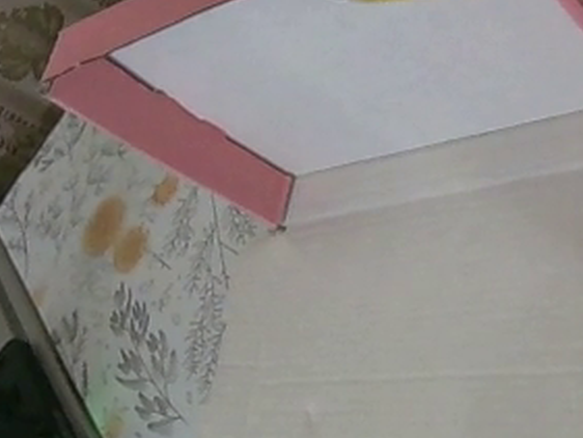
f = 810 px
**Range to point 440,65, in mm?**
289 mm

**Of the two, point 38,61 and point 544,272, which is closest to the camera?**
point 544,272

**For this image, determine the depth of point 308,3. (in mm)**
268 mm

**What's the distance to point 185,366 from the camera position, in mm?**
407 mm

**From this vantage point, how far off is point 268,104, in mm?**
339 mm

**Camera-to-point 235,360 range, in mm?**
383 mm

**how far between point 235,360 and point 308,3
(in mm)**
181 mm

